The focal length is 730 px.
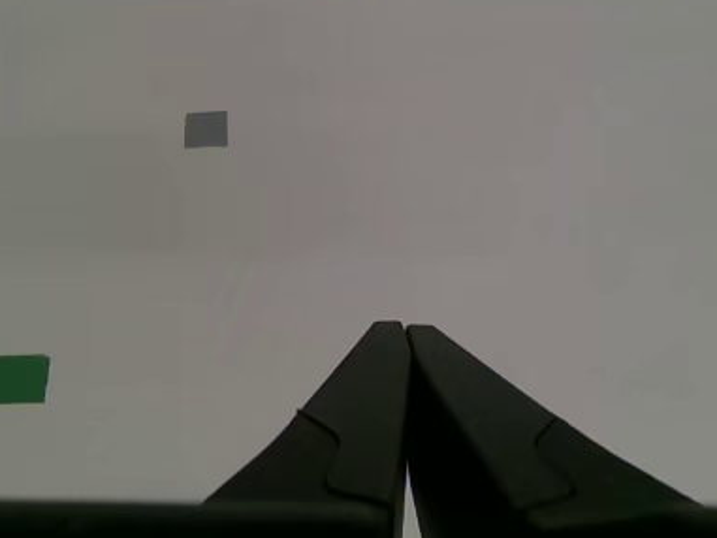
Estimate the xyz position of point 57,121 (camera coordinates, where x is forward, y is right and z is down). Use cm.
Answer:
(40.7, -17.3, -8.5)

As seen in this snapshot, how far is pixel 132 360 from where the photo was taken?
0.361 metres

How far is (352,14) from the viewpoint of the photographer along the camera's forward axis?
17.08 inches

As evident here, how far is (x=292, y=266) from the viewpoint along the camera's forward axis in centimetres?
37.7

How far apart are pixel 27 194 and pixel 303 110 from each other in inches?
6.29

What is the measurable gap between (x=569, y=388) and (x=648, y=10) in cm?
24.3

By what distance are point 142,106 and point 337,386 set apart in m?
0.367

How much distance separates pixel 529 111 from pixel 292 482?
0.378 m

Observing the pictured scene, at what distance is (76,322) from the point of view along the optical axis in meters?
0.368

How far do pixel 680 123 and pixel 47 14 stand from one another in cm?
38.2

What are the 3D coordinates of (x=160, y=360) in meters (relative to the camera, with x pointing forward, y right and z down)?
(0.361, -0.098, 0.045)

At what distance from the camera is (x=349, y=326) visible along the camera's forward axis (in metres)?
0.366

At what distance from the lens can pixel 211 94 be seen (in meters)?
0.414

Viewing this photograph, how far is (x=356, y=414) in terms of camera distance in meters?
0.075

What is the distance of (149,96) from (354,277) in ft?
0.532

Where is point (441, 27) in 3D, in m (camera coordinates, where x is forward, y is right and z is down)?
(0.431, 0.050, -0.145)

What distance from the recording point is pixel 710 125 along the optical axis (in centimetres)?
41.1

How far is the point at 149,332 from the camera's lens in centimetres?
36.6
